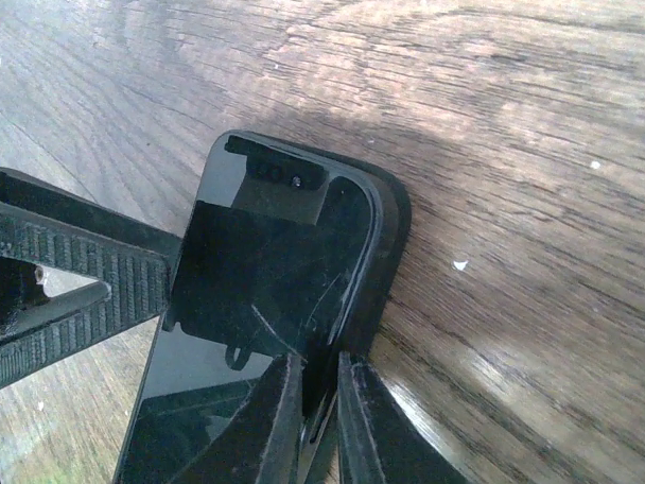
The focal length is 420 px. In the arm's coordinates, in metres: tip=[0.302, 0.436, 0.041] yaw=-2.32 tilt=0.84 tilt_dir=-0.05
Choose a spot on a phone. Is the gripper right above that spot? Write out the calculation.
Phone: at (292, 245)
Where the gripper would land: (319, 378)
Offset right in the image ≈ -0.005 m
Offset up in the image ≈ 0.031 m
Image right, in the arm's axes = (cos(yaw), sin(yaw)) = (cos(-2.32), sin(-2.32)) = (-0.681, -0.732)
Image up, in the arm's axes = (-sin(yaw), cos(yaw)) = (0.732, -0.681)
Move = offset right · image right + offset up · image up = -0.005 · (-0.681, -0.732) + 0.031 · (0.732, -0.681) = (0.026, -0.017) m
New position = tip + move = (0.302, 0.436) + (0.026, -0.017) = (0.328, 0.419) m
Length of the move = √(0.026² + (-0.017)²) = 0.031 m
Lined up (within 0.02 m)? 0.031 ≥ 0.02, so no
